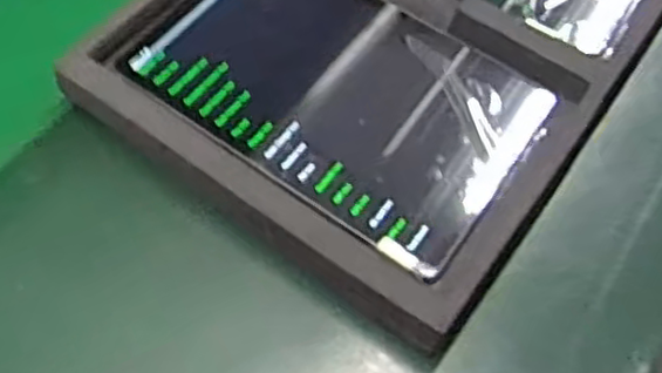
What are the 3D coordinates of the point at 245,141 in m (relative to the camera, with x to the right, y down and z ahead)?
(-0.054, -0.029, 0.525)

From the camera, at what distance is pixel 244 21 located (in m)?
0.570

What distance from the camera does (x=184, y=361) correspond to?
470 mm

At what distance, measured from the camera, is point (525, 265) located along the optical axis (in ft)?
1.696

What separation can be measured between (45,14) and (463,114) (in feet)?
1.046

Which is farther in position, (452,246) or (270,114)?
(270,114)

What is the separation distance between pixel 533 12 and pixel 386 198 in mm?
190

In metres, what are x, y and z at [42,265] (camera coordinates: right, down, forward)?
(-0.166, 0.044, 0.485)

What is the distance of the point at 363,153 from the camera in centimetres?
52.4

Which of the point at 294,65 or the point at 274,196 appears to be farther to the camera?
the point at 294,65

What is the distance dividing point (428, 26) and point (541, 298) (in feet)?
0.674

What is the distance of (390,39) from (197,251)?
0.199 meters

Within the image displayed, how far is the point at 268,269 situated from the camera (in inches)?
19.65

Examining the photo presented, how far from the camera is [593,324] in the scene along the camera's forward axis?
1.661 feet

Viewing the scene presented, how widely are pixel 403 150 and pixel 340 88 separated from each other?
2.44 inches

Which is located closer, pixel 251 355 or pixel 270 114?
pixel 251 355

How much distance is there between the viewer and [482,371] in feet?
1.571

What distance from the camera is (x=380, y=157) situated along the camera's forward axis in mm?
521

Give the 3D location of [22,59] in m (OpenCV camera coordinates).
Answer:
(-0.227, -0.094, 0.605)

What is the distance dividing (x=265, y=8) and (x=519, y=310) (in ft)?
0.869

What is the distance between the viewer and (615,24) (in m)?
0.598
